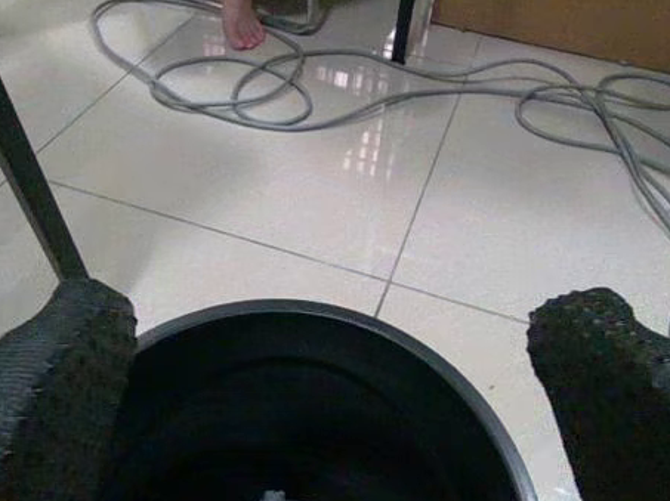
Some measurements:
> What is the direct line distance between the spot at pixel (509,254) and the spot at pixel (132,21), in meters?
Approximately 0.852 meters
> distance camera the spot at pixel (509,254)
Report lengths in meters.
Approximately 0.778 meters
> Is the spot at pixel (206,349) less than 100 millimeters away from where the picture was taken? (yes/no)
No
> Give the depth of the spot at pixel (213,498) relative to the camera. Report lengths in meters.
Approximately 0.468 meters
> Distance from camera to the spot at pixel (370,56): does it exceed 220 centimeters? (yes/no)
No
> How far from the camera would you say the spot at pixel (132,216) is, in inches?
Approximately 30.9 inches
